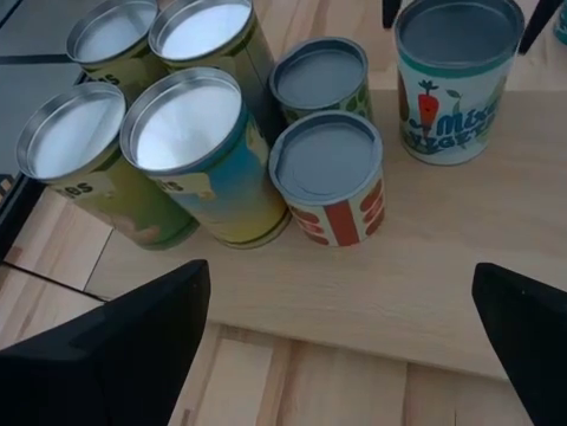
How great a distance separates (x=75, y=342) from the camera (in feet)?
0.209

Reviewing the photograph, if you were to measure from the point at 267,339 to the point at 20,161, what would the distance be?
0.182 metres

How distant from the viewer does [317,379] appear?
25.0 centimetres

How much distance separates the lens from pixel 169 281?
0.092 m

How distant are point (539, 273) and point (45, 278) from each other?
385mm

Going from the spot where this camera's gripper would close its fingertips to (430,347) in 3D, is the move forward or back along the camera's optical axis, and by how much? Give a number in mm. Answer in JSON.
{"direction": "forward", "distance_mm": 92}

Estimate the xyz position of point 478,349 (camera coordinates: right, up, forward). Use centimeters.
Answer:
(10.4, -7.2, 19.3)

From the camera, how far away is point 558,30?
1.049ft

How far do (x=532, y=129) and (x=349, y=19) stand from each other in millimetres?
247

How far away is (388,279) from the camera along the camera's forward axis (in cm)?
22.6

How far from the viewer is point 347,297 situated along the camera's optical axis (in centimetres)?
22.7

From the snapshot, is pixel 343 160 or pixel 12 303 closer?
pixel 343 160

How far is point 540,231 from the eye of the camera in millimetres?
213

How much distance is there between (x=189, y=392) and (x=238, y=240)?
113 mm

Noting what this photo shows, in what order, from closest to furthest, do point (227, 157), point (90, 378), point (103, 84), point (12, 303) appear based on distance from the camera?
point (90, 378) < point (227, 157) < point (103, 84) < point (12, 303)

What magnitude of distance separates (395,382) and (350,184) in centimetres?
13.2

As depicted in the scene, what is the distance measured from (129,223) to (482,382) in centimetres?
24.0

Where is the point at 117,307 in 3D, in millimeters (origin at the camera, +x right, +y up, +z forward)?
(-32, -18, 78)

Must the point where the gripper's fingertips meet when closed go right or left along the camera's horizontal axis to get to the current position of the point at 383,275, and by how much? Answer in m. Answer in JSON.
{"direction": "right", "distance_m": 0.041}

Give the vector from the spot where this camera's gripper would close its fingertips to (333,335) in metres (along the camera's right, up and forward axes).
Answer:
(0.010, -0.051, 0.111)

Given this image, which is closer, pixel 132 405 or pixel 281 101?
pixel 132 405

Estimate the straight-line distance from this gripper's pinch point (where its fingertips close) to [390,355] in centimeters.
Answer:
12.1

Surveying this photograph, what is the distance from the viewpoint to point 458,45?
0.195 meters

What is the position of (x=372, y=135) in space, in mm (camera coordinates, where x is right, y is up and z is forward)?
(50, 43, 210)

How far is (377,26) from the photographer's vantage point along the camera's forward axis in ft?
1.294

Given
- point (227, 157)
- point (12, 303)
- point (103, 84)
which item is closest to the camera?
point (227, 157)

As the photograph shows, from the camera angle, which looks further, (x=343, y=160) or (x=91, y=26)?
(x=91, y=26)
